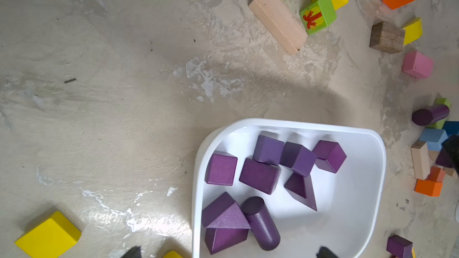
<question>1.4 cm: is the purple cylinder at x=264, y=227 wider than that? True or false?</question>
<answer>True</answer>
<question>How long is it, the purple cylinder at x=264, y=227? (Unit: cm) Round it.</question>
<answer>6 cm</answer>
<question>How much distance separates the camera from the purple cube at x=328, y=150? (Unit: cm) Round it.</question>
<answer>25 cm</answer>
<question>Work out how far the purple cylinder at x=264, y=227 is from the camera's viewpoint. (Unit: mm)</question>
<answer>218 mm</answer>
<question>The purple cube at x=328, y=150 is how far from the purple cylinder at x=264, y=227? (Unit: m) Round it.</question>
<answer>0.13 m</answer>
